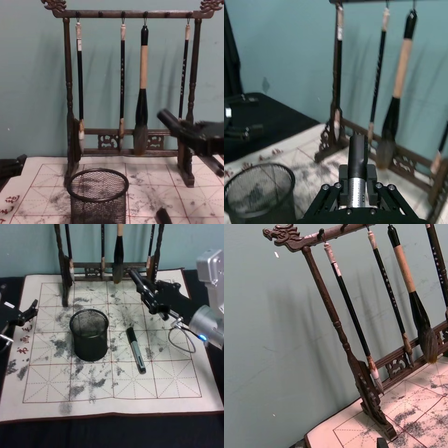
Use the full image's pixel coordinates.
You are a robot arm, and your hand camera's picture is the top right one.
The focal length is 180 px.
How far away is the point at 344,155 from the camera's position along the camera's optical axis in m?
0.451

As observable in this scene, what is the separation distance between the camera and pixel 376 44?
15.93 inches

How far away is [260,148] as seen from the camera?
0.474m

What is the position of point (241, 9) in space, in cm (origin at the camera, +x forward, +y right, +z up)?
(75.0, -37.2, 40.9)

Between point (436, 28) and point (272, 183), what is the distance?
385 mm

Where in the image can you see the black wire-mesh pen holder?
(258, 198)

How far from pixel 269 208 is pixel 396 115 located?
211 millimetres

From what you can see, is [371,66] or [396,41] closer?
[396,41]

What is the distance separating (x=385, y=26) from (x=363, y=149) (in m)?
0.189

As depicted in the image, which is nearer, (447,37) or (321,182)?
(447,37)

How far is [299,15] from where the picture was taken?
0.544 metres

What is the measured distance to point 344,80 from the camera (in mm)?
500

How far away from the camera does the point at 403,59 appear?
24.3cm

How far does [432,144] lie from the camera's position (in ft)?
1.235

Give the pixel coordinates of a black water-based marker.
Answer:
(358,152)

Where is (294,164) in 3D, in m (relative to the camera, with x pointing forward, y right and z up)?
(0.421, -0.093, -0.119)

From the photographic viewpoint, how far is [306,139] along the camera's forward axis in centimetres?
51.4

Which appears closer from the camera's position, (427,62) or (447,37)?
(447,37)

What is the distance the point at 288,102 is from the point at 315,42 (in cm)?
27.8
